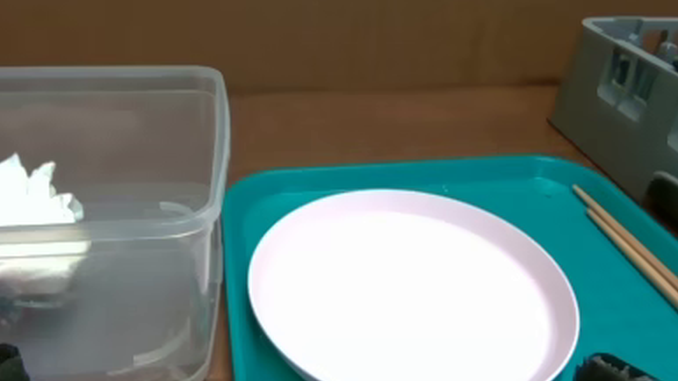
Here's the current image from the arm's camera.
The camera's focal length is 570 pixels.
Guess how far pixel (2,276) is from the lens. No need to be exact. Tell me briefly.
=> Approximately 23 centimeters.
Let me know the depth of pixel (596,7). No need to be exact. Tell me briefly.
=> Roughly 64 centimeters from the viewpoint.
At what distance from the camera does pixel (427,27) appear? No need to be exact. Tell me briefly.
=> 61 centimeters from the camera.
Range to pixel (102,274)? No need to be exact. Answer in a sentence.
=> The camera is 23 centimeters from pixel (102,274).
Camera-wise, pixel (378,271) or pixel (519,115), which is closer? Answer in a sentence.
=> That would be pixel (378,271).
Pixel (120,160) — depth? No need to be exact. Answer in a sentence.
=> I'd say 39 centimeters.
